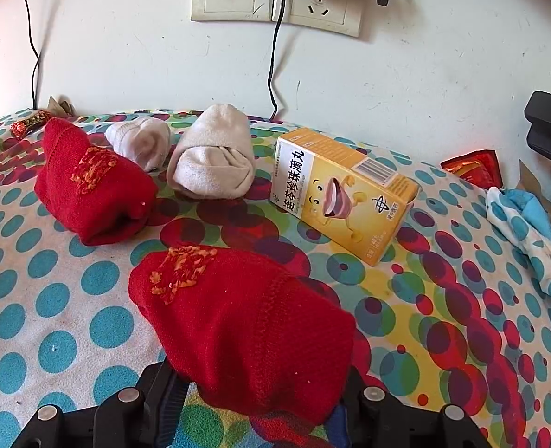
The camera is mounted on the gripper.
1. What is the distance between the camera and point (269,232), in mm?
178 mm
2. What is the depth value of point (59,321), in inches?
4.4 in
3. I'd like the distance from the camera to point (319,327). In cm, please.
7.9 cm
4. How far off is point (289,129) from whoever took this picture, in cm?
29.4 cm
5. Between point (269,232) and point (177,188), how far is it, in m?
0.063 m
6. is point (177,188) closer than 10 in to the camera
yes
